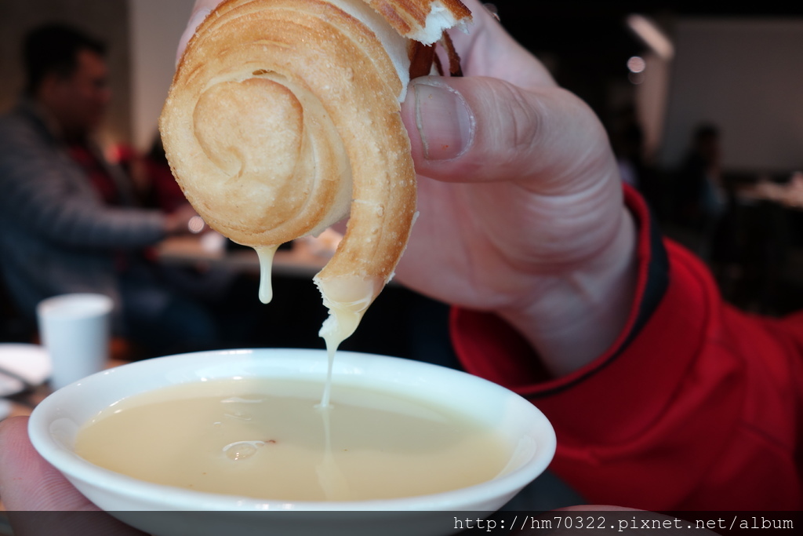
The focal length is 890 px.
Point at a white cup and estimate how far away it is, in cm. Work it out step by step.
Position in the image: (75, 335)
Edges: (68, 384), (79, 294)
Apparent size = √((79 − 68)² + (384 − 294)²) = 91 px
Real size ≈ 8.5 cm
Depth = focal length × real size ÷ apparent size = 890 × 8.5 ÷ 91 = 83.1 cm
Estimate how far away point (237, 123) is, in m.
0.415
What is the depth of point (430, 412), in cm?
51.5
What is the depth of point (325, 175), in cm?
43.1
